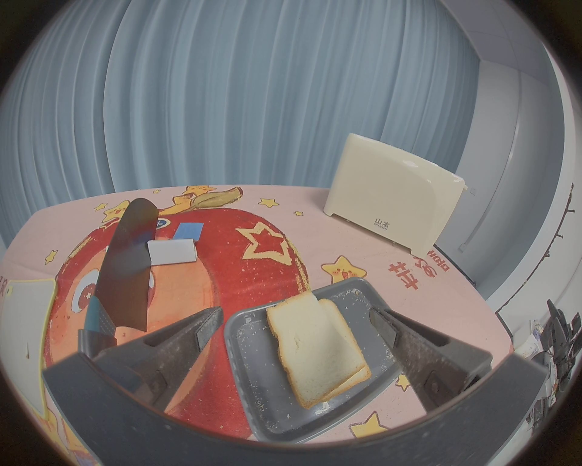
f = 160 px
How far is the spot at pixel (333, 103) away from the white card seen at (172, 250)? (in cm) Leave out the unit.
98.3
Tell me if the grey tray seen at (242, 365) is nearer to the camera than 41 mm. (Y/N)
N.
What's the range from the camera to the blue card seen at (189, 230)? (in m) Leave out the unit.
0.206
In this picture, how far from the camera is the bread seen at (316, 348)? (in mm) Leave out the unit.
102
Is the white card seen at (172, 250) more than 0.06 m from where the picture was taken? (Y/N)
Y.
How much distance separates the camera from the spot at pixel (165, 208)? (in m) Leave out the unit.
0.238
